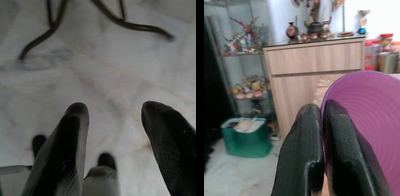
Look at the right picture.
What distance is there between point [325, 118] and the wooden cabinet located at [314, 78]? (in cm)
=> 90.2
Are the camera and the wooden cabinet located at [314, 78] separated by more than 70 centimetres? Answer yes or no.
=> yes
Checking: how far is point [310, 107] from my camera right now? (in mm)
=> 82
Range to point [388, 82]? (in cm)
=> 11.9
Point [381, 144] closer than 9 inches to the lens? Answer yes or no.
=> yes
